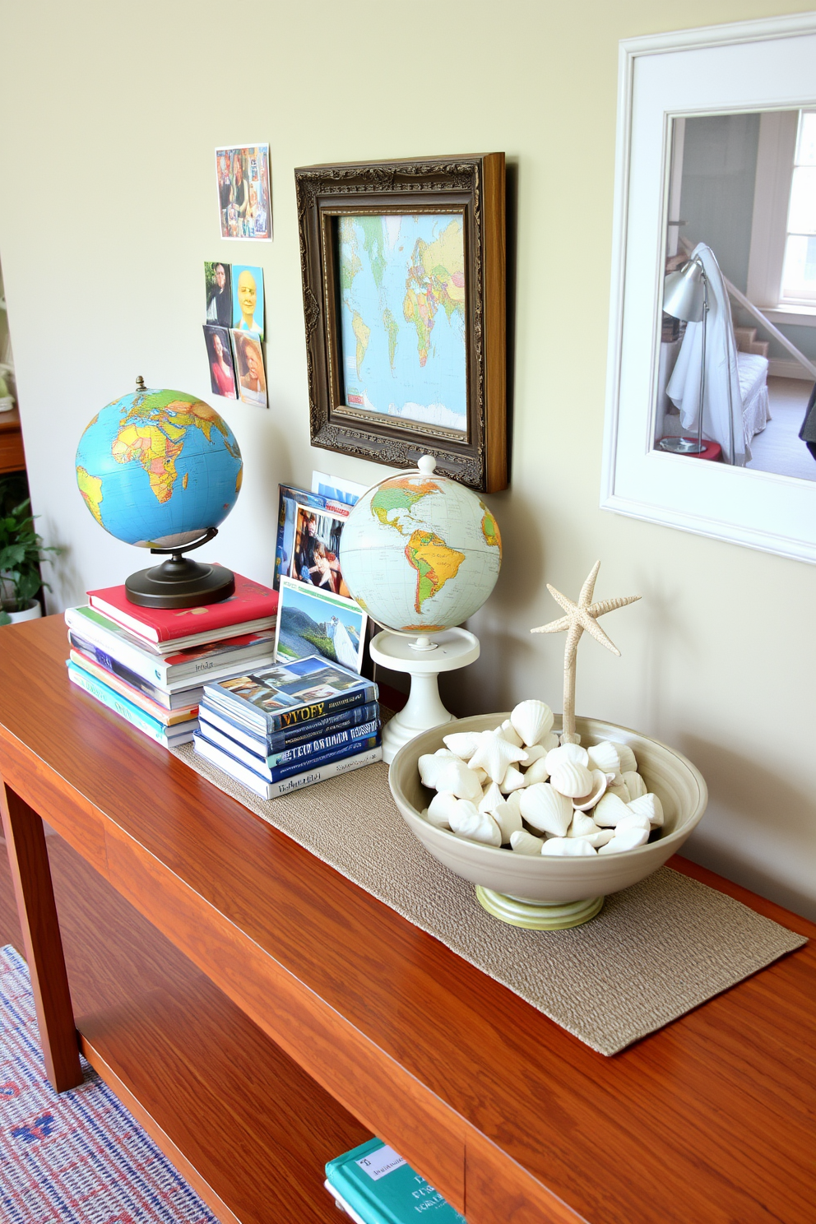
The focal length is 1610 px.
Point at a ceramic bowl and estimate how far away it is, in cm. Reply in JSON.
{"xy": [544, 873], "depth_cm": 148.0}
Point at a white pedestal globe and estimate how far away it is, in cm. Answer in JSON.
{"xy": [421, 583], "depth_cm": 176.1}
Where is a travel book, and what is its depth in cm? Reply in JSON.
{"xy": [170, 662], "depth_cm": 200.1}
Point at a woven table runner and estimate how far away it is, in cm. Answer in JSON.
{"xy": [544, 970], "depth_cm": 153.7}
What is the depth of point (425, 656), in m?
1.86
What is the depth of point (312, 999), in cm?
153.6
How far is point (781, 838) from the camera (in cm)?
168.6
